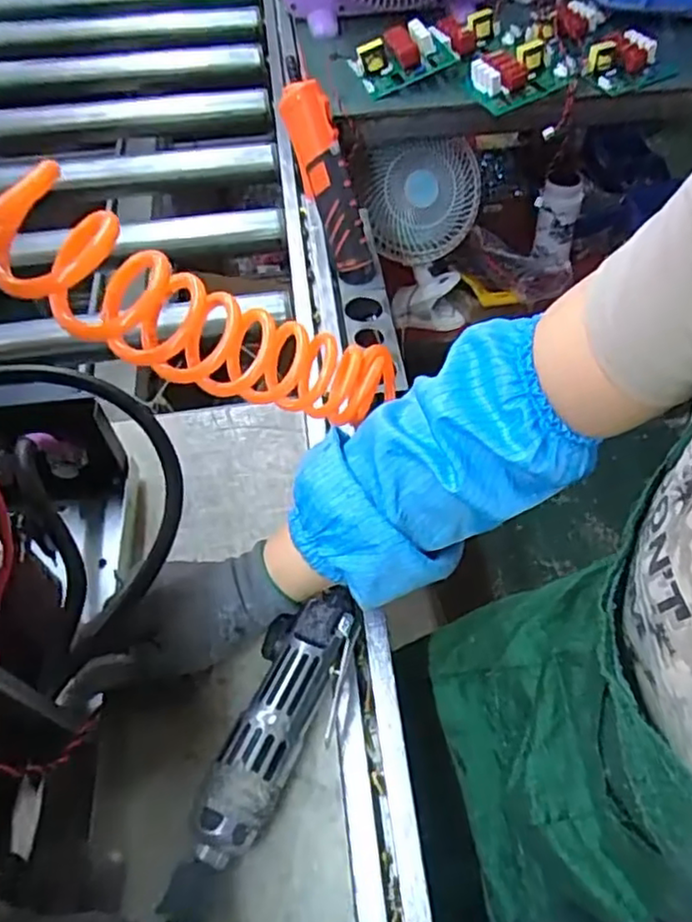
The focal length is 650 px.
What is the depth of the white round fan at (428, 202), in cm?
100.5
